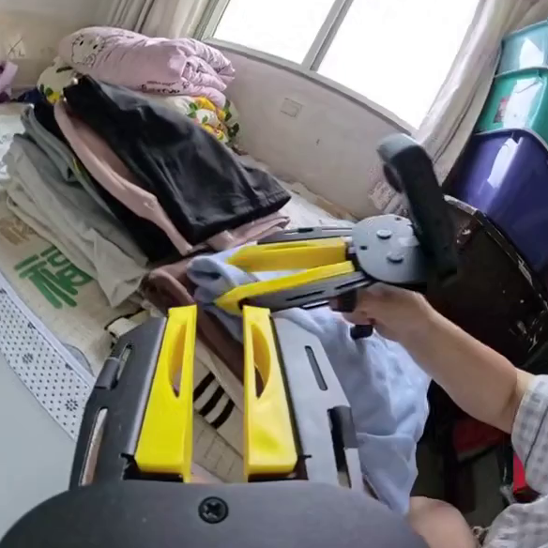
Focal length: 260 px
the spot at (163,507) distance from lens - 37 mm
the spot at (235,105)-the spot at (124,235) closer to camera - the spot at (124,235)
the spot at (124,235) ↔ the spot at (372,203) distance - 1212 mm
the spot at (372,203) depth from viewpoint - 1242 mm
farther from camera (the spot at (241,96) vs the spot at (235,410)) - the spot at (241,96)
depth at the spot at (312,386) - 81 mm
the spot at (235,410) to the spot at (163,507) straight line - 195 mm
